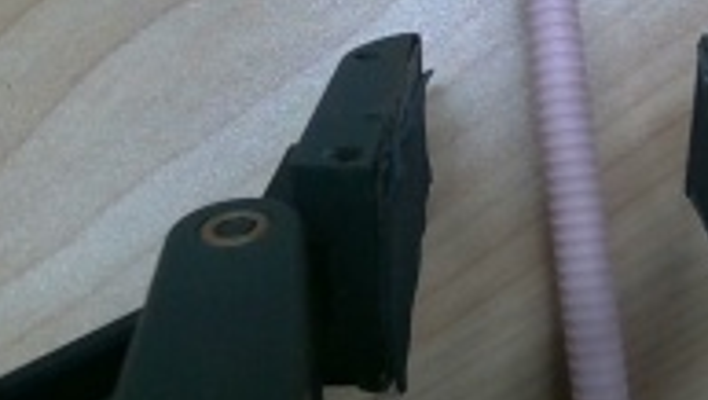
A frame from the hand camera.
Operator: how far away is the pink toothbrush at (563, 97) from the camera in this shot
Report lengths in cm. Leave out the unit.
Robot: 11.1
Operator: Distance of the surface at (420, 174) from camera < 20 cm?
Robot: yep
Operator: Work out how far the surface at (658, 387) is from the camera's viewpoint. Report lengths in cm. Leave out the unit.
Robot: 11.3
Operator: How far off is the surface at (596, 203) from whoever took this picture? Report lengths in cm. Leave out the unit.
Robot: 11.1
